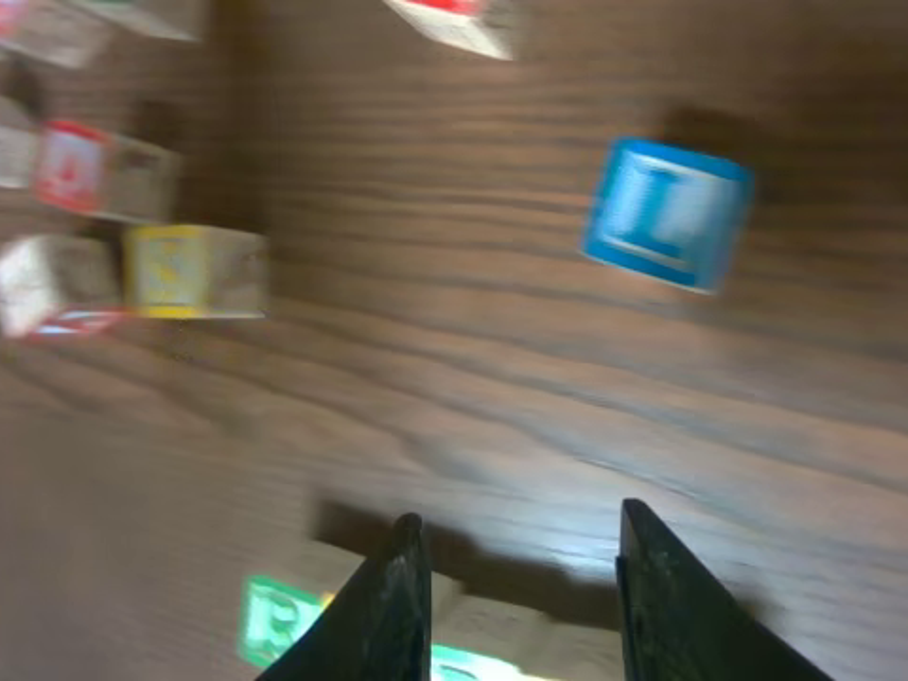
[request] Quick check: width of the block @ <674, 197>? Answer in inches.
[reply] 1.3 inches
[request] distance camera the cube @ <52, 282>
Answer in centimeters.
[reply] 22.0 centimeters
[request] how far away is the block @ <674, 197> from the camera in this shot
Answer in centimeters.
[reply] 14.2 centimeters
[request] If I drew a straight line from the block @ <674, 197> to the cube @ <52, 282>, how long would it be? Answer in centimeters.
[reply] 21.8 centimeters
